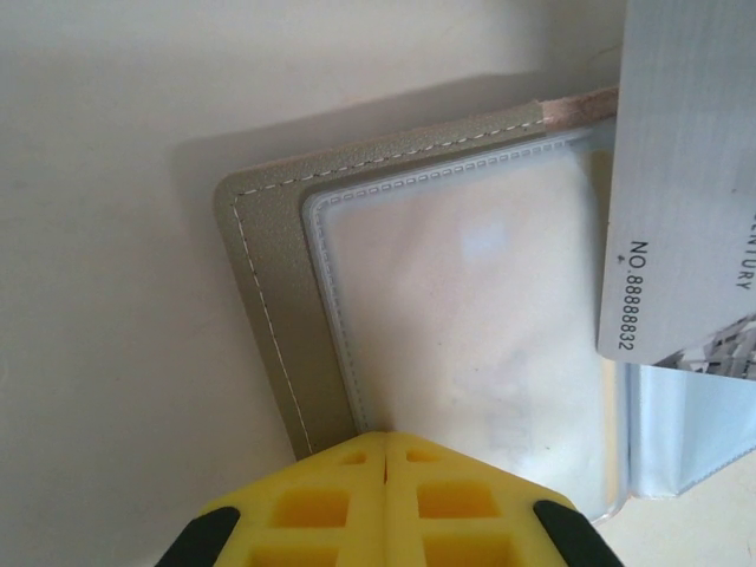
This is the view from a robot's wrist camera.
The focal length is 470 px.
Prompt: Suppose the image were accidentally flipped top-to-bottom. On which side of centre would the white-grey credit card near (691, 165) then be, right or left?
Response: right

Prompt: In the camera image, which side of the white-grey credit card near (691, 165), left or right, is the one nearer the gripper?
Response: left

